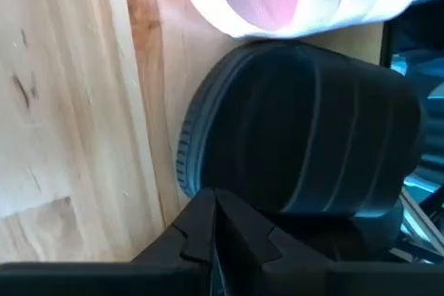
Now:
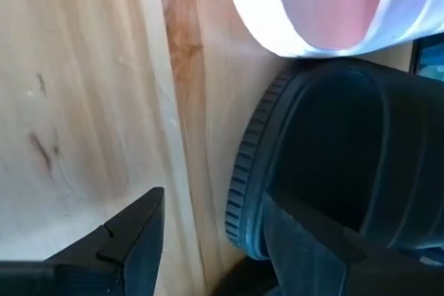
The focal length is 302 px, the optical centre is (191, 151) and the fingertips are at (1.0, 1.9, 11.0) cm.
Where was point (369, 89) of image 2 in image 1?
[303, 68]
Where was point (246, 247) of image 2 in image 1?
[194, 192]
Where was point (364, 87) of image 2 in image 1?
[299, 66]
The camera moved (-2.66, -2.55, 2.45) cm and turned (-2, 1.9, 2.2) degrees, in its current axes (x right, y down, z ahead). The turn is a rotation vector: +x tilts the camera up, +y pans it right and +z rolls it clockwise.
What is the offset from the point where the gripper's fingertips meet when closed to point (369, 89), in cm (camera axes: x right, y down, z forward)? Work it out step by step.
Match in image 1: (303, 68)
Lens distortion: small
Corrected for the turn = (303, 68) rotated by (2, -1.9, -2.2) degrees = (289, 54)
Shift in x = 289 - 369 = -80 px
Pixels from centre = 289 - 191 = 98 px
Depth = (focal length × move right - pixels from centre × move ahead) / shift = (302 × (-2.66) - 98 × 2.45) / (-80) = (-803.32 - 240.1) / (-80) = -1043.42 / (-80) = 13.0 cm
Right of the camera = (x - centre x) × depth / focal length = (369 - 191) × 13.0 / 302 = 7.7 cm
Down from the camera = (y - centre y) × depth / focal length = (89 - 151) × 13.0 / 302 = -2.7 cm
From the fingertips = (right, down, depth) - fingertips = (7.7, -2.7, 13.0) - (1.0, 1.9, 11.0) = (6.7, -4.6, 2.0) cm
Between the fingers? no
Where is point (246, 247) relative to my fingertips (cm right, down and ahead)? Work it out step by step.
Match in image 1: (194, 192)
Lens distortion: small
Corrected for the turn = (194, 192) rotated by (2, -1.9, -2.2) degrees = (185, 181)
Shift in y = 181 - 247 = -66 px
Pixels from centre = 181 - 151 = 30 px
Depth = (focal length × move down - pixels from centre × move ahead) / shift = (302 × (-2.55) - 30 × 2.45) / (-66) = (-770.1 - 73.5) / (-66) = -843.6 / (-66) = 12.8 cm
Right of the camera = (x - centre x) × depth / focal length = (246 - 191) × 12.8 / 302 = 2.3 cm
Down from the camera = (y - centre y) × depth / focal length = (247 - 151) × 12.8 / 302 = 4.1 cm
From the fingertips = (right, down, depth) - fingertips = (2.3, 4.1, 12.8) - (1.0, 1.9, 11.0) = (1.3, 2.2, 1.8) cm
Between the fingers? no
